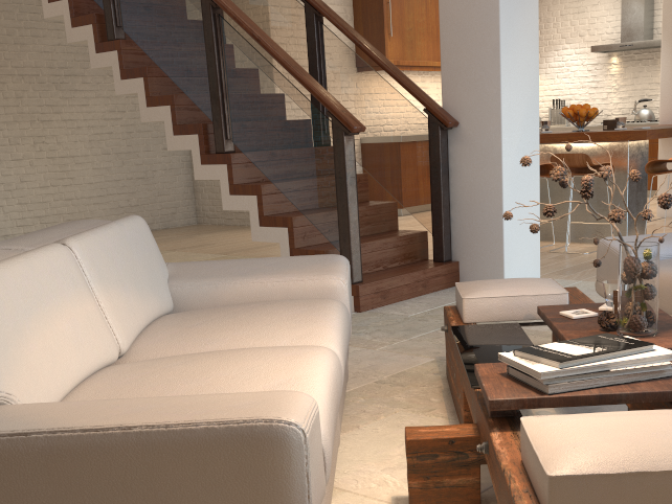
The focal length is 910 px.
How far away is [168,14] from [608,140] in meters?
3.30

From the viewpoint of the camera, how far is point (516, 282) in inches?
139

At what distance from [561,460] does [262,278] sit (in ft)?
6.94

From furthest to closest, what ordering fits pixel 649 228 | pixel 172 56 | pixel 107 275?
pixel 649 228 → pixel 172 56 → pixel 107 275

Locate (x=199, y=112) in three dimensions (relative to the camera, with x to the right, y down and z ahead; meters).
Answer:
(-0.90, -0.91, 6.32)

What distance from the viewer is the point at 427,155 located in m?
6.01

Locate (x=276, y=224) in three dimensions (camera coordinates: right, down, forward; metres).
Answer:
(-0.36, -0.16, 5.68)

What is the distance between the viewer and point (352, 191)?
5.29 m

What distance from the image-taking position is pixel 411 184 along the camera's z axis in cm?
612

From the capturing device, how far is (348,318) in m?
3.39

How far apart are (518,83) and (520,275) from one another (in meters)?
1.20

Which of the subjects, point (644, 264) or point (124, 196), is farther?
point (124, 196)

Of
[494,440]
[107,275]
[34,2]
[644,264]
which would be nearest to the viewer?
[494,440]

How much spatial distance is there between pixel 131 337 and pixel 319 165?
8.66 feet

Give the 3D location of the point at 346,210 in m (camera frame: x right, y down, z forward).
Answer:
(0.07, -0.23, 5.28)

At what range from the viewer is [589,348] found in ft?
7.52

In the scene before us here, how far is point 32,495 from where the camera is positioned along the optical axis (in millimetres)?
1705

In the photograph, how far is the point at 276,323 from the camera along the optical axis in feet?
9.87

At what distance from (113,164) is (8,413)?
8.90 meters

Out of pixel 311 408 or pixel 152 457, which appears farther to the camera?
pixel 311 408

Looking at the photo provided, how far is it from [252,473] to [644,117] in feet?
35.9

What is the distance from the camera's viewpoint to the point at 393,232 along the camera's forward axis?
6167mm
